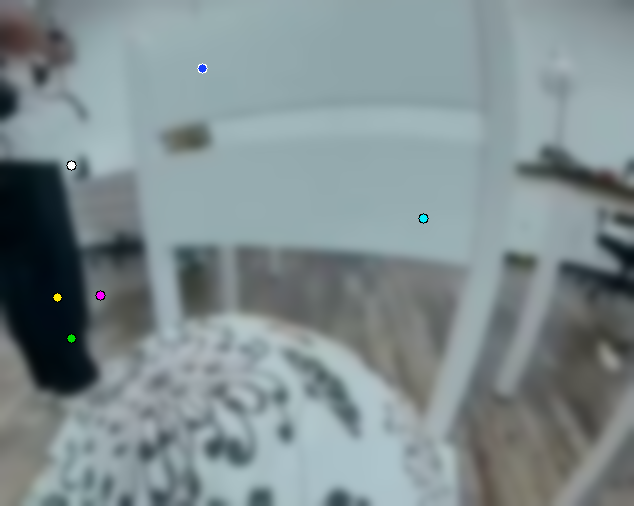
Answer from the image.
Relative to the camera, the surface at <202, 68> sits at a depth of 10.6in.
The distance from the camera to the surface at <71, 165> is 108.7in.
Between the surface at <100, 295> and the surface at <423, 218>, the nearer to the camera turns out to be the surface at <423, 218>.
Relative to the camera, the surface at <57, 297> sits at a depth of 26.4in.
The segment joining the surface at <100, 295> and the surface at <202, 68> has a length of 81.5in.
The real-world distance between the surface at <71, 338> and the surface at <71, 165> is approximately 120.4in.
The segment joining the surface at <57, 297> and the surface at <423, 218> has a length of 35.9in.
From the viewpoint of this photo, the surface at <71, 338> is 28.2in away.
